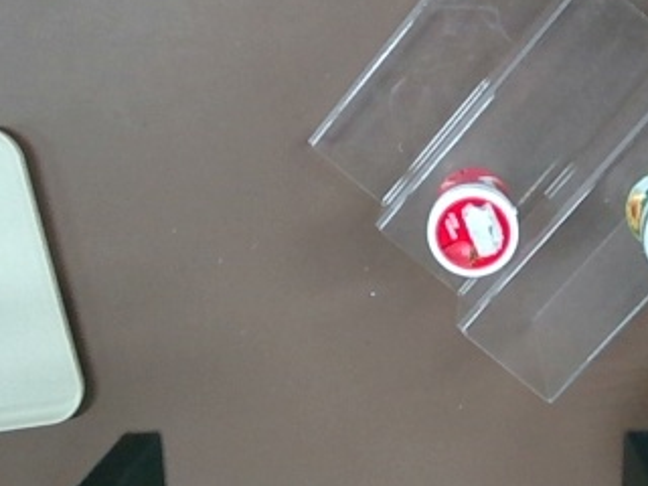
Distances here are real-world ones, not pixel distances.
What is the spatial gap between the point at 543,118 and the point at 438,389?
24.1 cm

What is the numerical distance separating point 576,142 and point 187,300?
342 mm

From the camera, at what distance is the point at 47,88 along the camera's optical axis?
0.668 metres

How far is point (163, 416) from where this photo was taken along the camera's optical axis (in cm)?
73.0

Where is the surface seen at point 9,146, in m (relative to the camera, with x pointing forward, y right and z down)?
(0.683, -0.246, -0.079)

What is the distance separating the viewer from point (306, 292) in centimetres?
67.1

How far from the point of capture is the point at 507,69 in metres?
0.589

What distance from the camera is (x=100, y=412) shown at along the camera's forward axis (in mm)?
744

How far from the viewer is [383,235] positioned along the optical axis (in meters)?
0.644

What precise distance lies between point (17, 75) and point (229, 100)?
16.9 cm

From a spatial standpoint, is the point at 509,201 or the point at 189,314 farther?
the point at 189,314

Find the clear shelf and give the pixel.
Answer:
(600, 88)

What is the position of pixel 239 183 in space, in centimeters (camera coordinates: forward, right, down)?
(65.9, -6.6, -4.8)

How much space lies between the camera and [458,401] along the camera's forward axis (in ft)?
2.203

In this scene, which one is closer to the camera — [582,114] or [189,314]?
[582,114]

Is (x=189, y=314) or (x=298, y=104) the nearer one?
(x=298, y=104)

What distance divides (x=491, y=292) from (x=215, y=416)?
27.1 cm

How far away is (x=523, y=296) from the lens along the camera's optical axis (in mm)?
609
